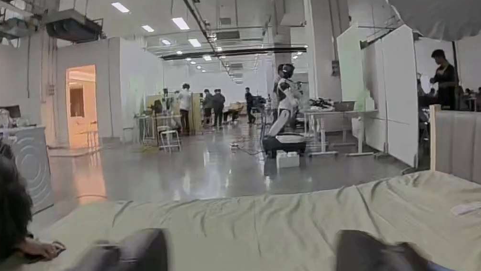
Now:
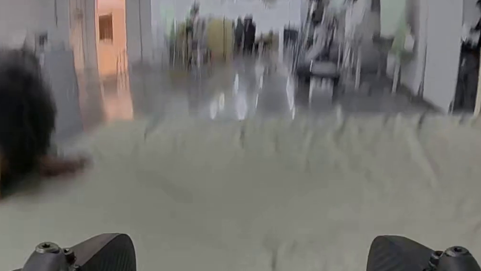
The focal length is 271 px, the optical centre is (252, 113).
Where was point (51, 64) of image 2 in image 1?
[24, 143]
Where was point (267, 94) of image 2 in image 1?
[237, 166]
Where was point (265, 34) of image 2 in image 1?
[233, 106]
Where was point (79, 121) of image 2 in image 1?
[52, 199]
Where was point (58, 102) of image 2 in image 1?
[31, 180]
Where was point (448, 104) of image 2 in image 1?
[413, 157]
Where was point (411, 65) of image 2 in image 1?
[374, 125]
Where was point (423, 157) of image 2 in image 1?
[371, 228]
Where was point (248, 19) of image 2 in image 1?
[216, 92]
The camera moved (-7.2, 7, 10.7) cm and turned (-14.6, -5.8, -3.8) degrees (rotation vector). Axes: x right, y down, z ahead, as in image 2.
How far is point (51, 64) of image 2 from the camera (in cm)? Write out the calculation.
Match in image 1: (24, 143)
Lens distortion: too large to triangulate
Estimated depth ≈ 201.0 cm
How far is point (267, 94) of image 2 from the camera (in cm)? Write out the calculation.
Match in image 1: (237, 166)
Lens distortion: small
Without the rotation = (237, 166) rotated by (14.6, 5.8, 3.8) degrees = (263, 96)
Shift in x = 263 − 267 = -4 px, too small to triangulate
Estimated depth ≈ 405.2 cm
